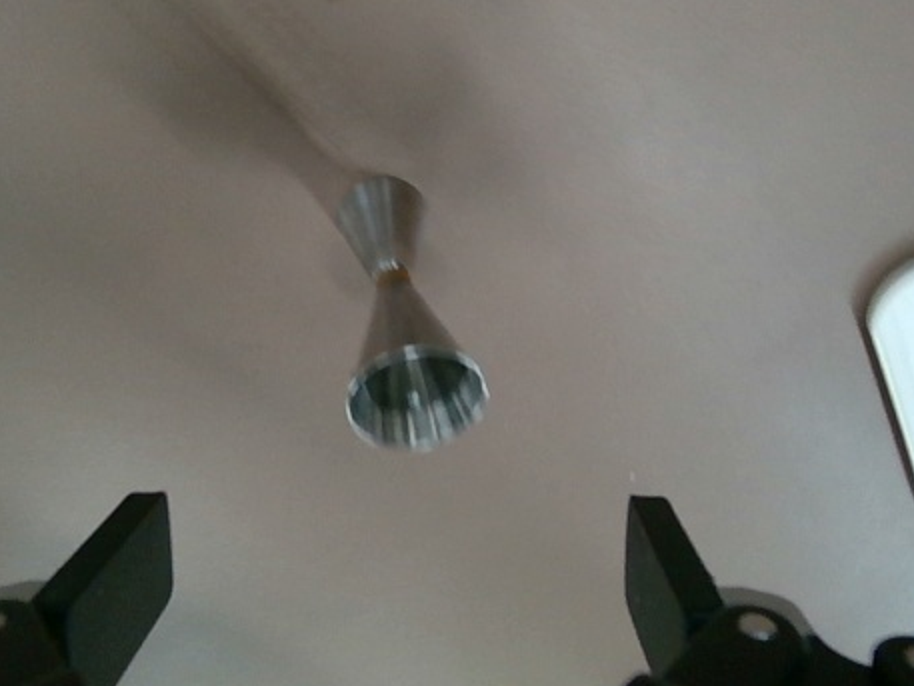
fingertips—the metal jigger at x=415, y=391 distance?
It measures 11.2 centimeters.
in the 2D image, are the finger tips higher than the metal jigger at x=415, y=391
No.
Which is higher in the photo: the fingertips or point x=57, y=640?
The fingertips are higher in the photo.
